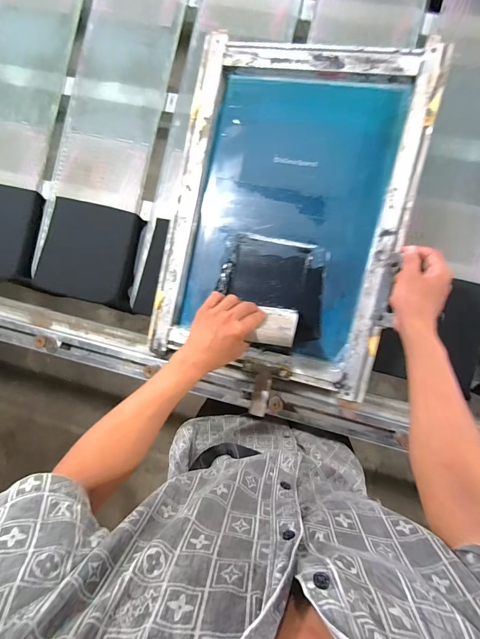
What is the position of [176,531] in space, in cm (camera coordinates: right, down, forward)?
(-5.2, 17.6, 26.3)

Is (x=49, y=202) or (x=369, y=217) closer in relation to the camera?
(x=369, y=217)

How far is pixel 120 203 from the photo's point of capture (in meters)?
0.645

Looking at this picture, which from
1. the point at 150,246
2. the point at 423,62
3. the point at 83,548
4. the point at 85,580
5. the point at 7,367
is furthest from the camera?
the point at 7,367

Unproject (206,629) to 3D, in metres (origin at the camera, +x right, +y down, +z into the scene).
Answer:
(-0.021, 0.190, 0.195)

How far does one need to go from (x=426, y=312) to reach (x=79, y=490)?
1.511ft

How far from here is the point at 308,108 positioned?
534 mm

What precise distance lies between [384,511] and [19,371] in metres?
1.499

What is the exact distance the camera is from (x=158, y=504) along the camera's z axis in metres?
0.319

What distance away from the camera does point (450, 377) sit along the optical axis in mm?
401

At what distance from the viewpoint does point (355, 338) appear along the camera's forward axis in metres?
0.526

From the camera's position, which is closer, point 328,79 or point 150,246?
point 328,79

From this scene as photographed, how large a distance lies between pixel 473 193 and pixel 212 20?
1.935 ft

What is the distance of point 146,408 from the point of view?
41.2cm

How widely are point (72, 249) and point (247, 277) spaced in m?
0.374

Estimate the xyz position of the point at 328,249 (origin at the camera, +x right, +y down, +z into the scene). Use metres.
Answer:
(0.154, -0.121, 0.552)

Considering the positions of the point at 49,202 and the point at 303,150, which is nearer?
the point at 303,150

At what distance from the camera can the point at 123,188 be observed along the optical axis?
0.644 metres

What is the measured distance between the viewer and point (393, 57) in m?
0.488

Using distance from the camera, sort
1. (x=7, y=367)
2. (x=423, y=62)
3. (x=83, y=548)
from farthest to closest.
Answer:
(x=7, y=367) > (x=423, y=62) > (x=83, y=548)

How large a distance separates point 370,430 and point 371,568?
358 mm

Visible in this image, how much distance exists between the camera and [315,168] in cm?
55.0

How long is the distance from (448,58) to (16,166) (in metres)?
0.812
